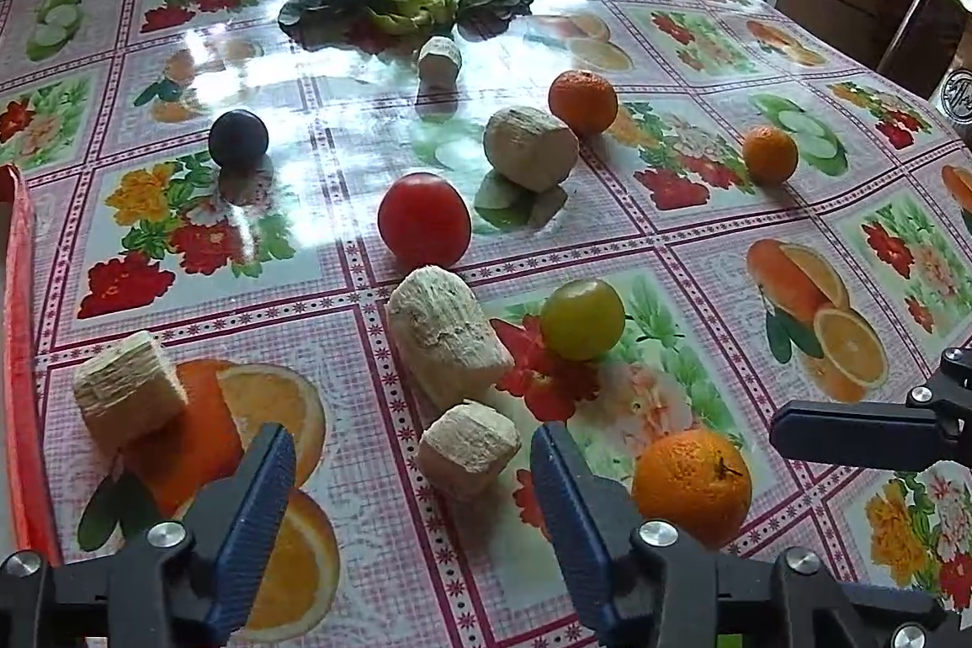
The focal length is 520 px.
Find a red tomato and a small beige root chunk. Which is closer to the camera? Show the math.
Red tomato: pixel (422, 220), depth ≈ 17.0 cm
Small beige root chunk: pixel (468, 450), depth ≈ 12.2 cm
Comparison: 12.2 < 17.0
Answer: small beige root chunk
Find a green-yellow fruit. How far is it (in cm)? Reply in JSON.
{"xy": [581, 320], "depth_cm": 15.1}
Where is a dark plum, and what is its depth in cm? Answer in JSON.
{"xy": [238, 140], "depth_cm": 20.8}
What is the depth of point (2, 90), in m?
0.266
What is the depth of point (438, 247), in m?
0.173
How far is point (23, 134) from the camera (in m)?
0.250
